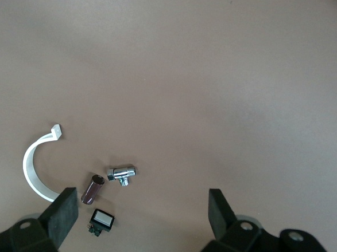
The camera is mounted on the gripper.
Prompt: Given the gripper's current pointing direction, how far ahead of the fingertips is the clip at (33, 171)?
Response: 31.6 cm

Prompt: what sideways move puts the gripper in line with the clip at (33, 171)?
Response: left: 26.2 cm

